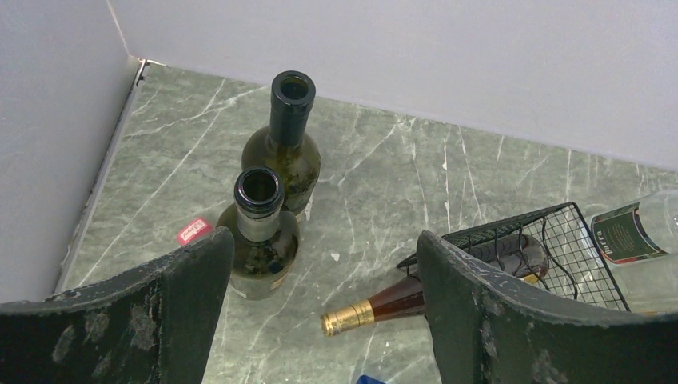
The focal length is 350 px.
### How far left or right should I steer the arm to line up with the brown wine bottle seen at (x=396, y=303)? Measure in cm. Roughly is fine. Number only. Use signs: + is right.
8

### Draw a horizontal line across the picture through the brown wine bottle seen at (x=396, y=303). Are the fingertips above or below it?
above

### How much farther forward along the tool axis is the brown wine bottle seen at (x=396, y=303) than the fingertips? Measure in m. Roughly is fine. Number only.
0.08

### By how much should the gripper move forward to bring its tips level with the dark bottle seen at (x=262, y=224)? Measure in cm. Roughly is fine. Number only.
4

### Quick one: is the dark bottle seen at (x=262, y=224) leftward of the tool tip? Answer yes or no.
yes

